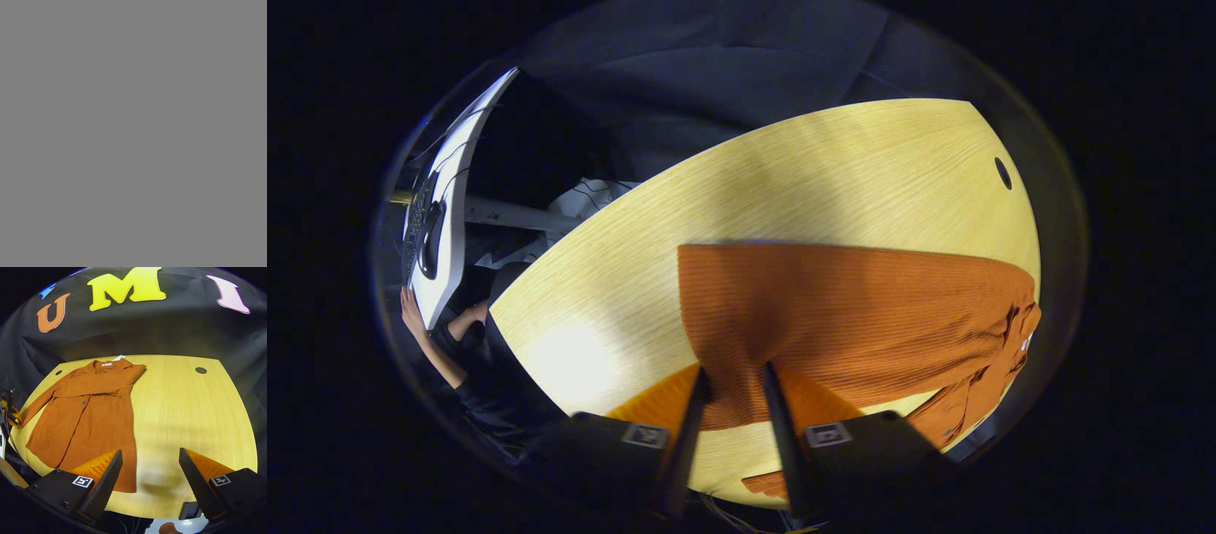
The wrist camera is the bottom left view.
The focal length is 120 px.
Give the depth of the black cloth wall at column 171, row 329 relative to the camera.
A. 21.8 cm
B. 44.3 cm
B
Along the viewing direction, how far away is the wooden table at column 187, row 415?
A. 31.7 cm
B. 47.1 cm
A
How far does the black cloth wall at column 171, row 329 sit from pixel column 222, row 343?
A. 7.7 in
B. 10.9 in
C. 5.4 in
B
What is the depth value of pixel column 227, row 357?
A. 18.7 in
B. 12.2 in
A
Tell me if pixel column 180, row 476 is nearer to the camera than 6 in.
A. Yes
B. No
B
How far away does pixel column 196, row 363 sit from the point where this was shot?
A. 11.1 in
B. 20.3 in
B
